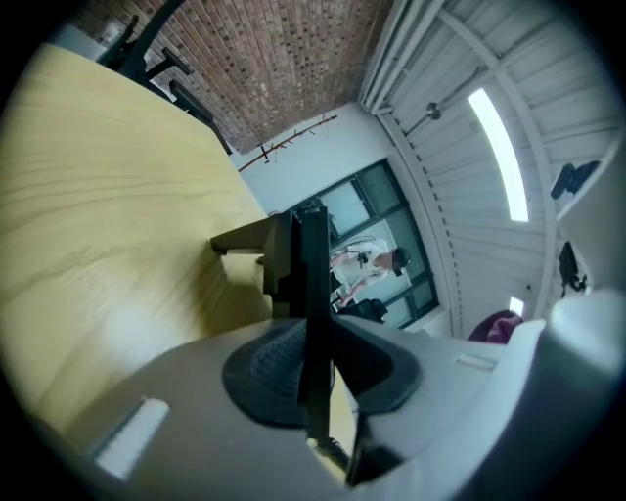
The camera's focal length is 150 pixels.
what is distance of the spot at pixel column 411, row 127 to the camera -> 161 centimeters.
is the spot at pixel column 341, row 244 closer than 100 centimeters to the camera
Yes or no? -> No.
Where along the depth axis is the spot at pixel column 245, row 220, counting from the camera? -> 26 centimeters.
How far is it from the spot at pixel column 341, row 244 over to the spot at pixel column 402, row 200? -> 140 centimeters.
distance from camera to the spot at pixel column 324, row 169? -> 212 centimeters.
